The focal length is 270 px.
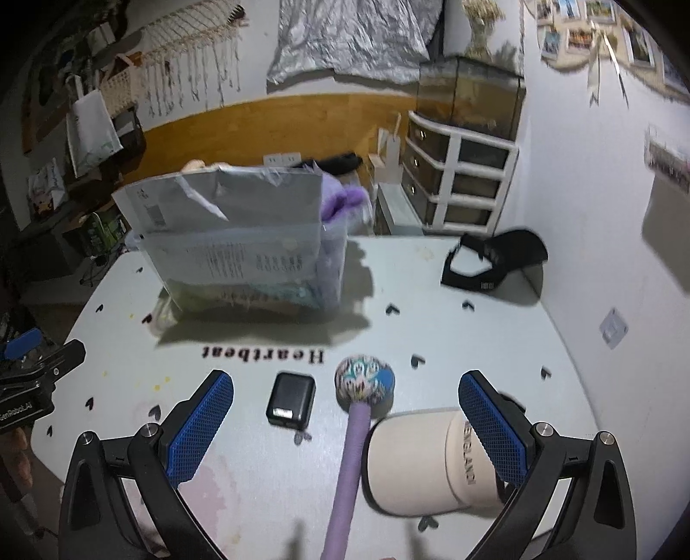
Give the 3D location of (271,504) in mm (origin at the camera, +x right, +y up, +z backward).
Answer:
(-98, -267, -252)

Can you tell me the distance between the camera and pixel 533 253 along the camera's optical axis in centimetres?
44.8

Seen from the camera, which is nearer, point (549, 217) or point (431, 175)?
point (549, 217)

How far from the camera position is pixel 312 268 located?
1.230ft

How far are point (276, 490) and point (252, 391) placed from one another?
15.7 centimetres

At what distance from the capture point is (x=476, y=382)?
9.3cm

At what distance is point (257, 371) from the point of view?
398 millimetres

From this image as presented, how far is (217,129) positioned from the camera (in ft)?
2.967

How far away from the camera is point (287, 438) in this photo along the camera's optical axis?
323 mm

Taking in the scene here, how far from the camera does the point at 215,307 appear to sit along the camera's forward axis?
44.1 centimetres

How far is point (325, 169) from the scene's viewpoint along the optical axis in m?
0.370

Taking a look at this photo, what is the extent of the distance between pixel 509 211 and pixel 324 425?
0.690 meters

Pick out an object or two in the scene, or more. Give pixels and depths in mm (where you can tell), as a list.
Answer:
- white table [496,345]: 429 mm
- black cap [496,259]
- mallet [362,388]: 313 mm
- cream cap [423,465]: 246 mm
- small black box [291,399]: 342 mm

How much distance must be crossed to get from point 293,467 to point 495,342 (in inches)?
15.65

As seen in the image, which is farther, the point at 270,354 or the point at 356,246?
the point at 356,246

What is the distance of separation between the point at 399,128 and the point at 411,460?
3.169ft

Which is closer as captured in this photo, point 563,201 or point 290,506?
point 290,506

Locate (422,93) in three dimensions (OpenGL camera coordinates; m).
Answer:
(0.229, 0.624, -0.619)
